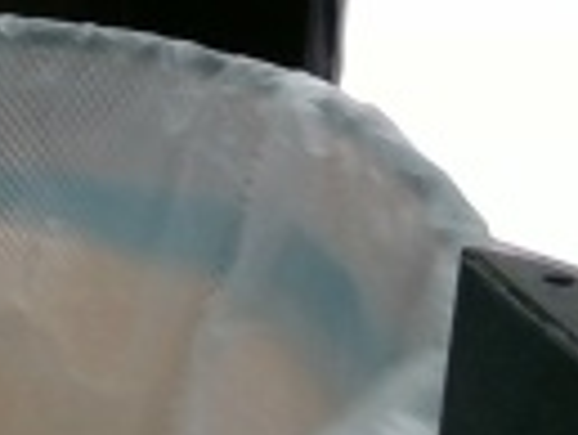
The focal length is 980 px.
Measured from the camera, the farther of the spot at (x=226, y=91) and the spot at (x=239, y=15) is the spot at (x=239, y=15).
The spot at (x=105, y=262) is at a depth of 29.8cm.
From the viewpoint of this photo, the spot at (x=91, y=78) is 28.6cm away.
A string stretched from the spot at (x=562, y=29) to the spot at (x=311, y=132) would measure 158.3cm.
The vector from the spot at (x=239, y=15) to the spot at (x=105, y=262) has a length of 144.1cm.
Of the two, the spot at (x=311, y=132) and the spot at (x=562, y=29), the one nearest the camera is the spot at (x=311, y=132).
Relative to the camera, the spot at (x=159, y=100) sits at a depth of 27.7cm.
